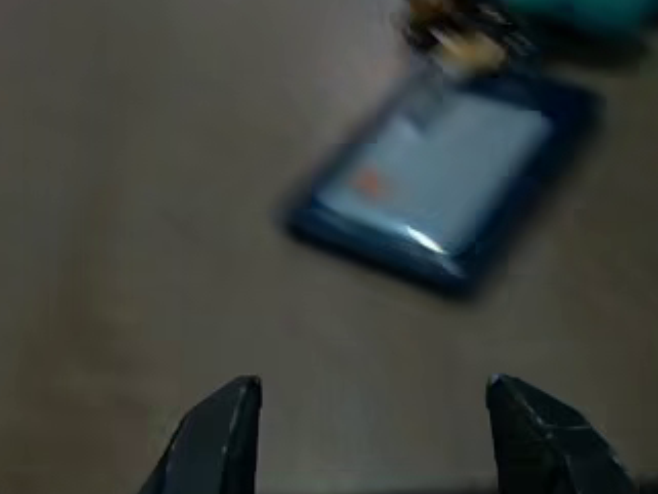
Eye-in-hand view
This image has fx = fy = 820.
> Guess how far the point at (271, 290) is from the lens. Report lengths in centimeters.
around 22.9 cm
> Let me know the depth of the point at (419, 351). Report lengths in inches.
around 8.2 in
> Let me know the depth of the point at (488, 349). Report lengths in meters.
around 0.207 m
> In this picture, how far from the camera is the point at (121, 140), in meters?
around 0.294 m
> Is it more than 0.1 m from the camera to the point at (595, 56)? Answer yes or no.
yes
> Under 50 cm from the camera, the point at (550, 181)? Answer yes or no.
yes
